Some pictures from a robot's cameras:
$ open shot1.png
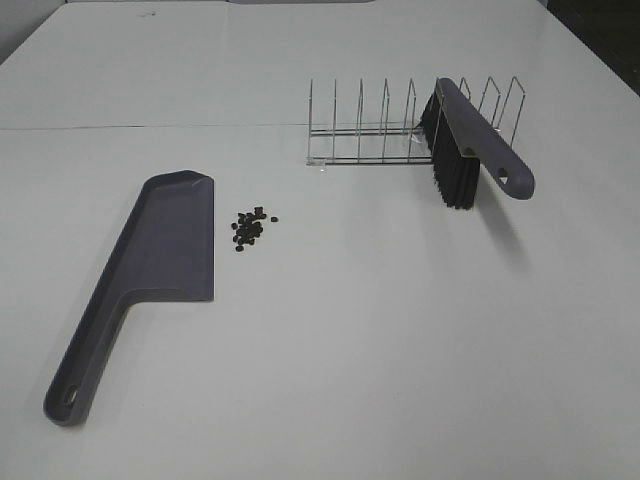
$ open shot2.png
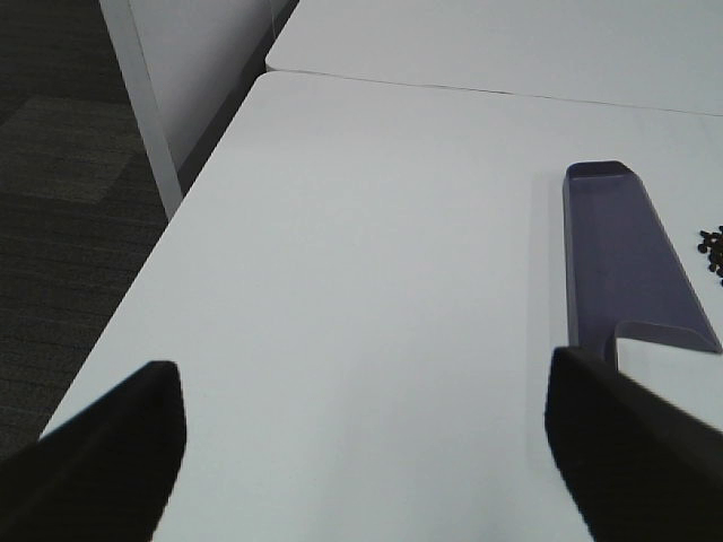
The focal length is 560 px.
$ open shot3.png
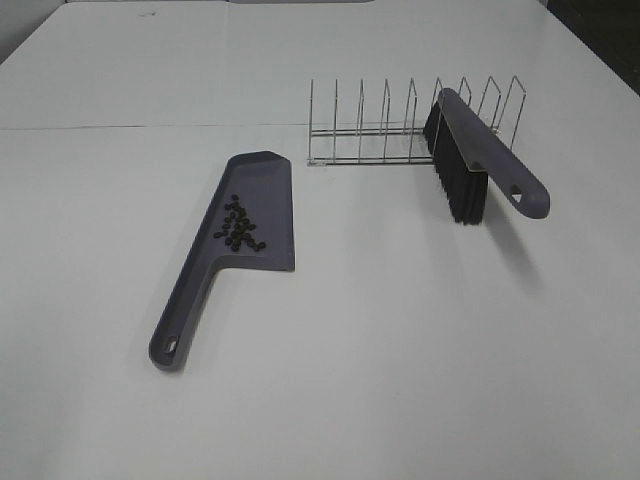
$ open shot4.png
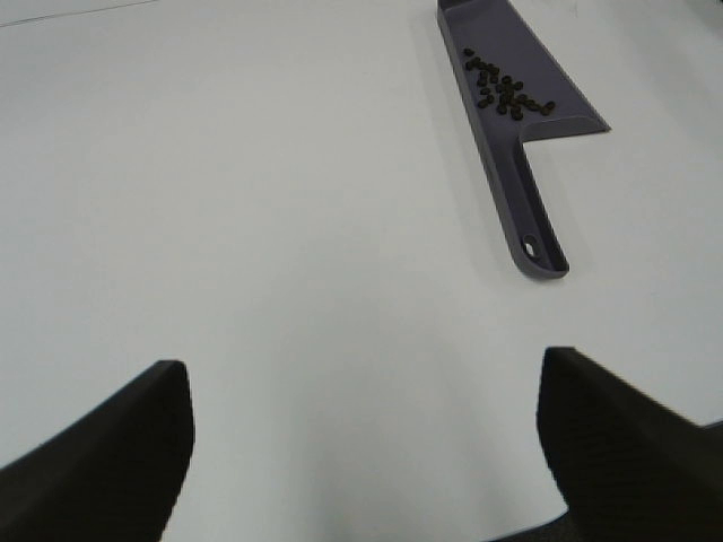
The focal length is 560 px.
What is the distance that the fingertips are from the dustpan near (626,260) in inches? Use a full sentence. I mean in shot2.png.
From the end effector fingertips to the dustpan near (626,260) it is 16.7 inches.
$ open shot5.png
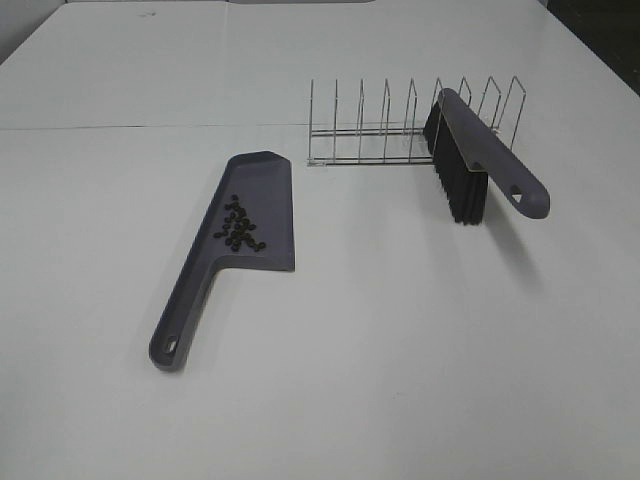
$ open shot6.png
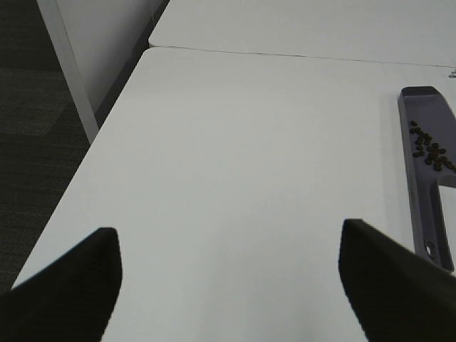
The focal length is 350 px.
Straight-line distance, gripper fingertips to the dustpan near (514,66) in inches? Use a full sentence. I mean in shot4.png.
The straight-line distance between the gripper tips and the dustpan near (514,66) is 17.3 inches.
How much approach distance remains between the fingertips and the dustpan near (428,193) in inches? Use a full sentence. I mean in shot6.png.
The forward distance from the fingertips along the gripper's pointing direction to the dustpan near (428,193) is 11.4 inches.
